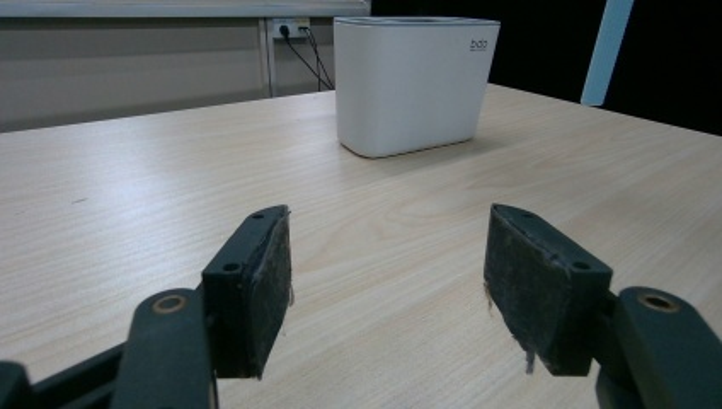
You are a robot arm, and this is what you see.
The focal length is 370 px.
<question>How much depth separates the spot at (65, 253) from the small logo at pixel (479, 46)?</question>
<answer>4.8 inches</answer>
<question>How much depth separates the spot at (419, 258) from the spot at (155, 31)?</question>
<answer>43.6 inches</answer>
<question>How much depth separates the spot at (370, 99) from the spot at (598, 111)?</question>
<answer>8.3 inches</answer>
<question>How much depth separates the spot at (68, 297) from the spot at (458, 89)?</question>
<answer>6.5 inches</answer>
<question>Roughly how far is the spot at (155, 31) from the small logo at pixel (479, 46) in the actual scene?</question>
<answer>54.8 inches</answer>
